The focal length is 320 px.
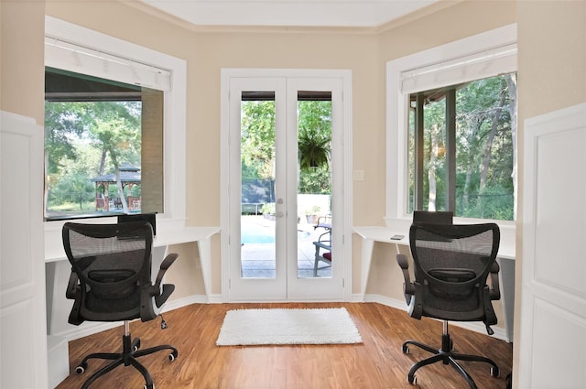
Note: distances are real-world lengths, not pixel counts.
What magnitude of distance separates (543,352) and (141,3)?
344 cm

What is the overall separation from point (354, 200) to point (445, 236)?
4.83 ft

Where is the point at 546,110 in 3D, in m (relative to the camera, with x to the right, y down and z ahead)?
(0.45, -0.15, 0.57)

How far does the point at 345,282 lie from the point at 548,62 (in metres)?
2.90

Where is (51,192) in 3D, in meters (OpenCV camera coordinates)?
(-1.85, -0.01, 2.44)

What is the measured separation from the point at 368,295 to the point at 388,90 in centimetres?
207

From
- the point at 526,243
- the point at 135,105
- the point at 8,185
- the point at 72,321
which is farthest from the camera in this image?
the point at 135,105

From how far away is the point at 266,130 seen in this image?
3.21 metres

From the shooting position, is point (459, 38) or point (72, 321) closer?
point (72, 321)

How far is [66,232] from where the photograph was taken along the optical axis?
5.58 ft

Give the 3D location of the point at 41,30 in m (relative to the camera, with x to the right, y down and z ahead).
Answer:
(-0.44, -0.29, 0.56)

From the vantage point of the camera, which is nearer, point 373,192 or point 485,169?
point 485,169

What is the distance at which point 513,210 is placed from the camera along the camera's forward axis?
2.54m

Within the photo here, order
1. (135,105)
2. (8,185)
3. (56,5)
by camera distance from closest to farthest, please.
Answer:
1. (8,185)
2. (56,5)
3. (135,105)

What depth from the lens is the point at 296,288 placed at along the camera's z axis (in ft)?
10.6

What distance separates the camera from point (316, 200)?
323 centimetres

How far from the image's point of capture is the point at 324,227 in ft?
10.6

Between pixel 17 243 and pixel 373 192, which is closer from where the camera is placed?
pixel 17 243

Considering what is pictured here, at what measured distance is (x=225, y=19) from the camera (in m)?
3.08

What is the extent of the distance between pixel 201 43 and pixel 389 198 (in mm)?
2420

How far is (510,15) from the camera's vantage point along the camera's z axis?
95.3 inches

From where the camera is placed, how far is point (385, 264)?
10.5 ft

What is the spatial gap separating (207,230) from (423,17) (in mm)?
2825
